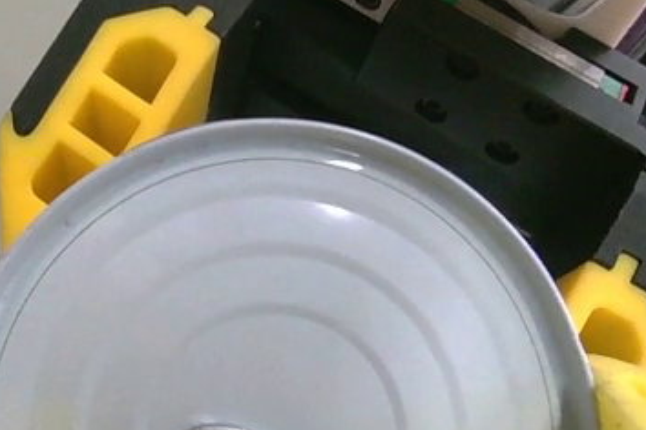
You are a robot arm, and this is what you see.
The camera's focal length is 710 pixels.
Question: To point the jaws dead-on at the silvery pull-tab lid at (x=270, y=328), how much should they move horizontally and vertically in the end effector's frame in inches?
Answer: left: 0.0 in, then up: 0.7 in

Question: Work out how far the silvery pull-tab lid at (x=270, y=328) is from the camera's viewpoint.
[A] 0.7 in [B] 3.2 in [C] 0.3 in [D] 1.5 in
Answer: [B] 3.2 in

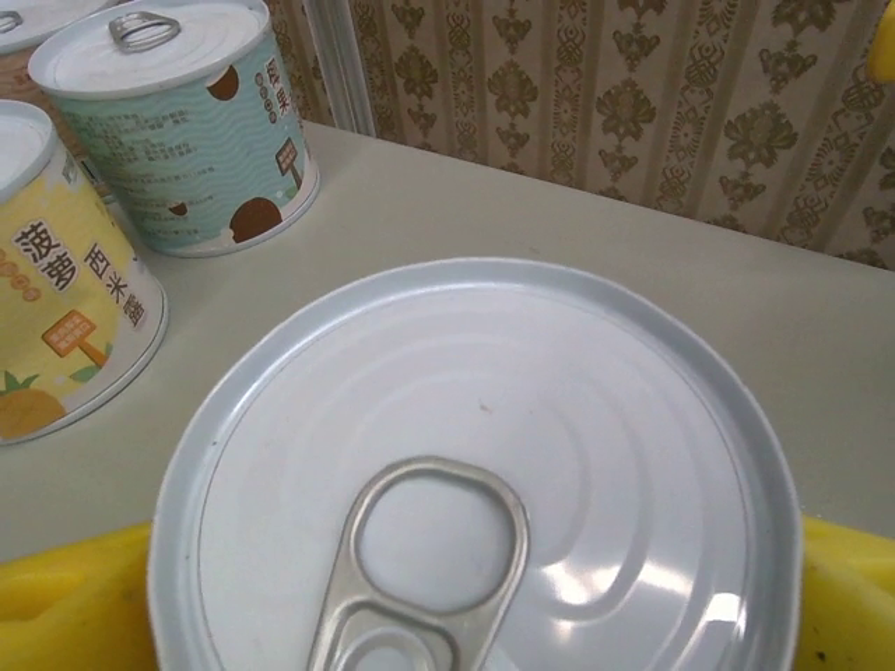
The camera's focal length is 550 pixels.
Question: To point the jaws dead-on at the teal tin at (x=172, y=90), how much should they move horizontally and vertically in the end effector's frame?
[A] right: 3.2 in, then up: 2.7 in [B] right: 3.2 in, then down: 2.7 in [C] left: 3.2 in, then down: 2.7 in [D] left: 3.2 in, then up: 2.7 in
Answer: [D] left: 3.2 in, then up: 2.7 in

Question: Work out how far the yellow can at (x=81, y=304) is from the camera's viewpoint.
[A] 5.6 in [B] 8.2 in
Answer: [A] 5.6 in

